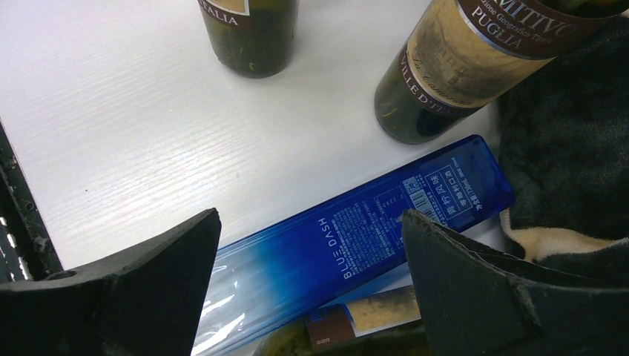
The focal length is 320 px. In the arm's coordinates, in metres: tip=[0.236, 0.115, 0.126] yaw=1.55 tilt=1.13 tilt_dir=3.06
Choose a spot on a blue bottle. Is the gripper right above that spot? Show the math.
Blue bottle: at (294, 266)
Going straight down, the gripper lands at: (297, 227)
Gap right in the picture ≈ -0.001 m
Gap up in the picture ≈ -0.025 m
Picture right, in the arm's axes = (cos(yaw), sin(yaw)) = (cos(1.55), sin(1.55)) = (0.021, 1.000)
Picture up, in the arm's axes = (-sin(yaw), cos(yaw)) = (-1.000, 0.021)
Move = gap right × picture right + gap up × picture up = -0.001 × (0.021, 1.000) + (-0.025) × (-1.000, 0.021) = (0.025, -0.002) m
Target = tip + move = (0.236, 0.115) + (0.025, -0.002) = (0.261, 0.113) m
Distance to move = √(0.025² + (-0.002)²) = 0.025 m
Lined up (within 0.02 m)? 0.025 ≥ 0.02, so no
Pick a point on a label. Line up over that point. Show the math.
Label: at (339, 322)
Going straight down, the gripper lands at: (297, 227)
Gap right in the picture ≈ 0.026 m
Gap up in the picture ≈ -0.058 m
Picture right, in the arm's axes = (cos(yaw), sin(yaw)) = (cos(1.55), sin(1.55)) = (0.021, 1.000)
Picture up, in the arm's axes = (-sin(yaw), cos(yaw)) = (-1.000, 0.021)
Move = gap right × picture right + gap up × picture up = 0.026 × (0.021, 1.000) + (-0.058) × (-1.000, 0.021) = (0.059, 0.025) m
Target = tip + move = (0.236, 0.115) + (0.059, 0.025) = (0.295, 0.140) m
Distance to move = √(0.059² + 0.025²) = 0.064 m
Already lined up (within 0.02 m)? 0.064 ≥ 0.02, so no
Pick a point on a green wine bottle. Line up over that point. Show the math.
Green wine bottle: at (250, 25)
Going straight down, the gripper lands at: (297, 227)
Gap right in the picture ≈ -0.036 m
Gap up in the picture ≈ 0.135 m
Picture right, in the arm's axes = (cos(yaw), sin(yaw)) = (cos(1.55), sin(1.55)) = (0.021, 1.000)
Picture up, in the arm's axes = (-sin(yaw), cos(yaw)) = (-1.000, 0.021)
Move = gap right × picture right + gap up × picture up = -0.036 × (0.021, 1.000) + 0.135 × (-1.000, 0.021) = (-0.136, -0.033) m
Target = tip + move = (0.236, 0.115) + (-0.136, -0.033) = (0.100, 0.082) m
Distance to move = √((-0.136)² + (-0.033)²) = 0.140 m
Already lined up (within 0.02 m)? 0.140 ≥ 0.02, so no
